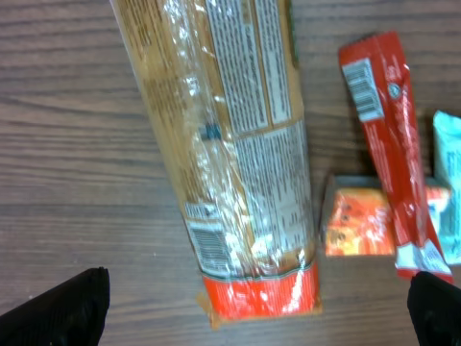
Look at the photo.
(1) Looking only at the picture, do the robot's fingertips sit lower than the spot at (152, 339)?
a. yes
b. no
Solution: b. no
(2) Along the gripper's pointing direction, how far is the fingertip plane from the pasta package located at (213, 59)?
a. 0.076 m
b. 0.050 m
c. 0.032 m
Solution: a. 0.076 m
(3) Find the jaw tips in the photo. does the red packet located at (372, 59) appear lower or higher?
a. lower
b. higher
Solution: b. higher
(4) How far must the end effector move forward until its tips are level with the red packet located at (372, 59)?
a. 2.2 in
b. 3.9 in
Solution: b. 3.9 in
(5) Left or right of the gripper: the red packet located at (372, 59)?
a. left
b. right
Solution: b. right
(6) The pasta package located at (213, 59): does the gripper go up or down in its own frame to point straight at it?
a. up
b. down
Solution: a. up
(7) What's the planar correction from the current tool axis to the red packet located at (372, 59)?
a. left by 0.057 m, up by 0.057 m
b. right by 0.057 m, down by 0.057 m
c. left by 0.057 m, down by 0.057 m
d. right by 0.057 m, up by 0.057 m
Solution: d. right by 0.057 m, up by 0.057 m
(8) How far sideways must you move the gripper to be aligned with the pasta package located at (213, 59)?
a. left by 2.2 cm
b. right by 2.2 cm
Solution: a. left by 2.2 cm
